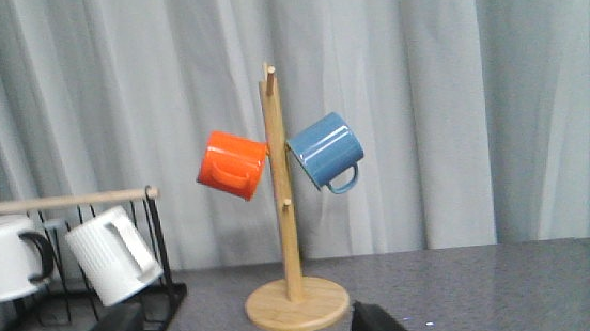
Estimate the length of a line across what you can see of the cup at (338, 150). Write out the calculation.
True size ≈ 6.8 cm
Endpoints: (307, 172), (357, 138)
Size in pixels = √((357 - 307)² + (172 - 138)²) = 60 px
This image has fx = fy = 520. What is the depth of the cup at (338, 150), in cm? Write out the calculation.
Distance = focal length × true size / size in pixels = 520 × 6.8 / 60 = 58.9 cm
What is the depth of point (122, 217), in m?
0.611
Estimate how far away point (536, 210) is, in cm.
73.0
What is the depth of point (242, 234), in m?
0.843
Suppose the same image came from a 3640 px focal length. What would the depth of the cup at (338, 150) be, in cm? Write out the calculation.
Distance = focal length × true size / size in pixels = 3640 × 6.8 / 60 = 412.5 cm
